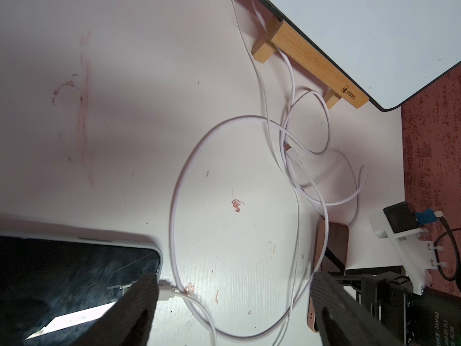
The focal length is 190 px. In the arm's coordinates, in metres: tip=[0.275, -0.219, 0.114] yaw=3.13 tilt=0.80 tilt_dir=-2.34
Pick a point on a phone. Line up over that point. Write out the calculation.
Phone: pixel (333, 262)
Spot straight below the gripper: (171, 238)
Gap right in the image ≈ 0.254 m
Gap up in the image ≈ -0.070 m
Image right, in the arm's axes = (cos(yaw), sin(yaw)) = (cos(3.13), sin(3.13)) = (-1.000, 0.012)
Image up, in the arm's axes = (-sin(yaw), cos(yaw)) = (-0.012, -1.000)
Move = gap right · image right + gap up · image up = 0.254 · (-1.000, 0.012) + (-0.070) · (-0.012, -1.000) = (-0.253, 0.073) m
Target = tip + move = (0.275, -0.219) + (-0.253, 0.073) = (0.022, -0.146) m
Length of the move = √((-0.253)² + 0.073²) = 0.263 m
Lined up before moving (within 0.02 m)? 0.263 ≥ 0.02, so no
